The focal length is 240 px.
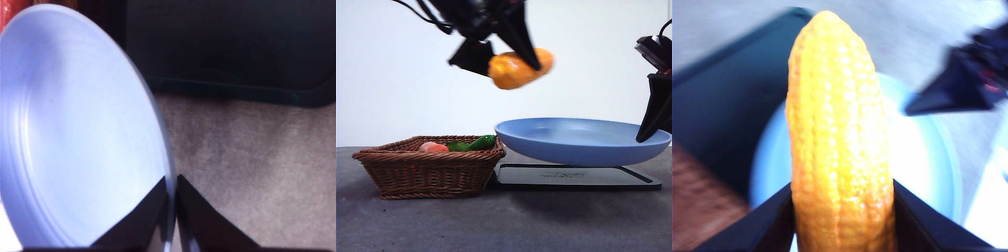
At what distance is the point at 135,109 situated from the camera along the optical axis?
0.130 metres

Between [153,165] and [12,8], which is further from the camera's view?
[12,8]

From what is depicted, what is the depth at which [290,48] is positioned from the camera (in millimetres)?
156

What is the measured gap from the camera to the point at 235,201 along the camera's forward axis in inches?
7.20

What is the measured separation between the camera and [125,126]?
13.8 centimetres

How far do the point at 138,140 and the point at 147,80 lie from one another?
0.335 feet

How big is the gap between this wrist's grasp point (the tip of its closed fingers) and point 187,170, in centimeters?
8.4

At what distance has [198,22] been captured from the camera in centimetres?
19.3

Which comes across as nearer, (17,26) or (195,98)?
(17,26)

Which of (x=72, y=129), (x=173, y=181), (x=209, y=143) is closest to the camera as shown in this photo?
(x=173, y=181)

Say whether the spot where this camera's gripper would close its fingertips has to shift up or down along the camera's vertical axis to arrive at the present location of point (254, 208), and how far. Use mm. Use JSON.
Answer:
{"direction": "down", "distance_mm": 32}

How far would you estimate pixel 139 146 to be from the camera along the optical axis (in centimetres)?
13.5

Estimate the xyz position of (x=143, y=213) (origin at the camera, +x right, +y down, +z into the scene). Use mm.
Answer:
(-10, 31, 82)

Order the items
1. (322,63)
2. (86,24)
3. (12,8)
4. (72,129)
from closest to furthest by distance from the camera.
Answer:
(86,24), (322,63), (72,129), (12,8)

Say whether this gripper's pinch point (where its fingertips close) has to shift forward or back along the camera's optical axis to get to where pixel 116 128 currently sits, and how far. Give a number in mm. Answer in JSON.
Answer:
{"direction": "forward", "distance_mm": 20}

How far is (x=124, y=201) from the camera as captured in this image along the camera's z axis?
0.482 feet

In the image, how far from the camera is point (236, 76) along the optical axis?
0.577ft

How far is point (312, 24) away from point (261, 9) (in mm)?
35

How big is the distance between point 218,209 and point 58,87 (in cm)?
15.3

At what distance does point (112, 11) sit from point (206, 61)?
12.4cm

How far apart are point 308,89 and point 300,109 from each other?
14 millimetres

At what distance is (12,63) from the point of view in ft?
0.570

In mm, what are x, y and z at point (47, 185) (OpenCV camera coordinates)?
(-105, 51, 201)

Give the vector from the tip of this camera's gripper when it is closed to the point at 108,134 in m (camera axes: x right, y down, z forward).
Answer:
(-0.041, -0.024, 0.026)

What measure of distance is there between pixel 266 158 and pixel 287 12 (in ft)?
0.326

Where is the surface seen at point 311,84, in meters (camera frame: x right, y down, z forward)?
(0.088, -0.026, 0.150)

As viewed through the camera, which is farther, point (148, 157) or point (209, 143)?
point (209, 143)
